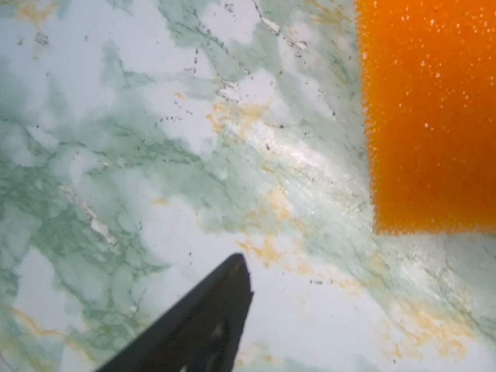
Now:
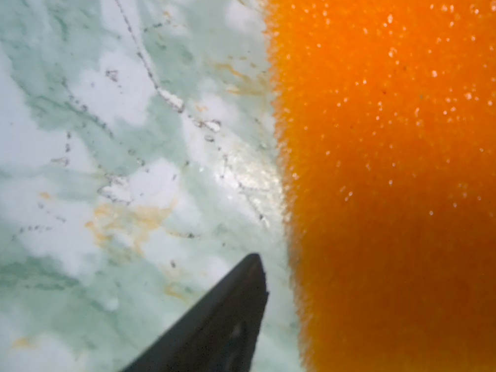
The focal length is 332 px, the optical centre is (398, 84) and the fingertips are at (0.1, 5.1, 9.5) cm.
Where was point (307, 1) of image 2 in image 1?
out of view
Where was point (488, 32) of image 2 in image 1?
out of view
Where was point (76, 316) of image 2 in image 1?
[197, 183]
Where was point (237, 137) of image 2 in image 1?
[318, 54]
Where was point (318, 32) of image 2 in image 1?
out of view
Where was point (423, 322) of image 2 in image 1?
[459, 177]
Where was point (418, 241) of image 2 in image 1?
[457, 117]
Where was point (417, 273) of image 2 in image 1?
[452, 136]
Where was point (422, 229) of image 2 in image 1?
[460, 108]
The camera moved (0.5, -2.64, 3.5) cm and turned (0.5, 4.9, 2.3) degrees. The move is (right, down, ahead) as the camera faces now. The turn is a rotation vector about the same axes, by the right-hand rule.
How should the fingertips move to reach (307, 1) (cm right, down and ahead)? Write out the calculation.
Match in image 1: out of view, so can't triangulate
Depth ≈ 8.7 cm
Right of the camera ≈ -2.4 cm
Down from the camera ≈ -2.0 cm
From the fingertips = (right, down, depth) − fingertips = (-2.4, -2.0, 8.7) − (0.1, 5.1, 9.5) = (-2.5, -7.1, -0.8) cm
Would the fingertips close on that exact spot? no
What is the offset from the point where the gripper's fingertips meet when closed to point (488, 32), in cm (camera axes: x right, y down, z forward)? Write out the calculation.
Match in image 1: out of view, so can't triangulate
Depth ≈ 8.2 cm
Right of the camera = (x − centre x) × depth ÷ focal length = (488 − 398) × 8.2 ÷ 332 = 2.2 cm
Down from the camera = (y − centre y) × depth ÷ focal length = (32 − 84) × 8.2 ÷ 332 = -1.3 cm
From the fingertips = (right, down, depth) − fingertips = (2.2, -1.3, 8.2) − (0.1, 5.1, 9.5) = (2.1, -6.4, -1.3) cm
Would the fingertips close on that exact spot? no
